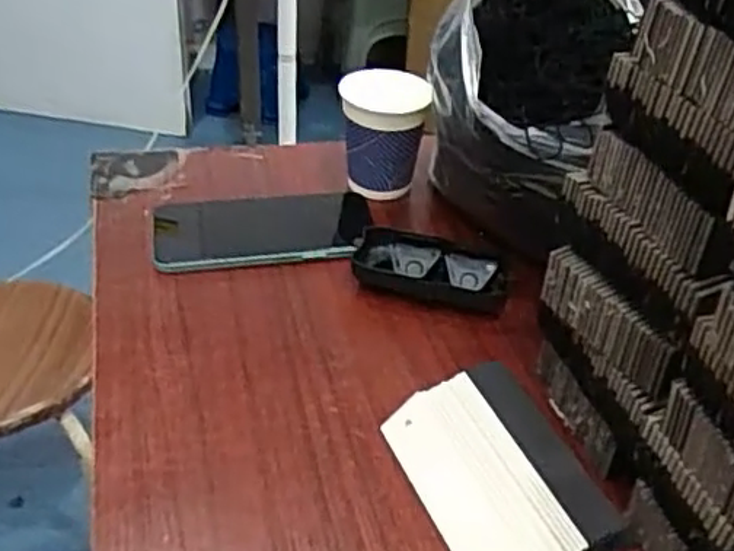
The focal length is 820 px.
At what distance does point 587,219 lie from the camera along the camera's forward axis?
1.418 feet

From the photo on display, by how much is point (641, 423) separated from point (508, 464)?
72 millimetres

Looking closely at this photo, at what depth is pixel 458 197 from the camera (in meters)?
0.647

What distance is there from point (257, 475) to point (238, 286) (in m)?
0.167

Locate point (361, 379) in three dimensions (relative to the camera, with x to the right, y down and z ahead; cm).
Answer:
(-0.3, 6.4, 51.4)

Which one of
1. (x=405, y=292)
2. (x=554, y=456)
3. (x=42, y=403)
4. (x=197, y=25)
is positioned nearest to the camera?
(x=554, y=456)

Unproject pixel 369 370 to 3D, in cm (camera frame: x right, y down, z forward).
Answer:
(0.2, 5.9, 52.0)

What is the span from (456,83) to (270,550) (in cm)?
31.8

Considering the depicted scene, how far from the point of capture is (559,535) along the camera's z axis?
0.399 metres

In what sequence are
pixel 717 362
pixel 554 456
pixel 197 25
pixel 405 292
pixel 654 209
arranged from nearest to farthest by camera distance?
pixel 717 362
pixel 654 209
pixel 554 456
pixel 405 292
pixel 197 25

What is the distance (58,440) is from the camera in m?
1.080

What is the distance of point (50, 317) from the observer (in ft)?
3.922

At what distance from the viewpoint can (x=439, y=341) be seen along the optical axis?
0.542 metres

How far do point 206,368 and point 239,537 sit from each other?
123 millimetres

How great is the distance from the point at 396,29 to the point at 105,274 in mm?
1907

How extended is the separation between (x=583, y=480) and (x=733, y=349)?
0.414ft

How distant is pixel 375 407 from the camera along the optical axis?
0.493 m

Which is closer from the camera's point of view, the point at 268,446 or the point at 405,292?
the point at 268,446

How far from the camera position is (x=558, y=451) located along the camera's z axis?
1.444 feet

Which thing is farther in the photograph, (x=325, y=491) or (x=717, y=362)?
(x=325, y=491)

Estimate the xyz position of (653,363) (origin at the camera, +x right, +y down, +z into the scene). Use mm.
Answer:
(144, 44, 407)

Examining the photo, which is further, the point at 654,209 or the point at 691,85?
the point at 654,209

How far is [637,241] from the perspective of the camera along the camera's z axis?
40.6 centimetres
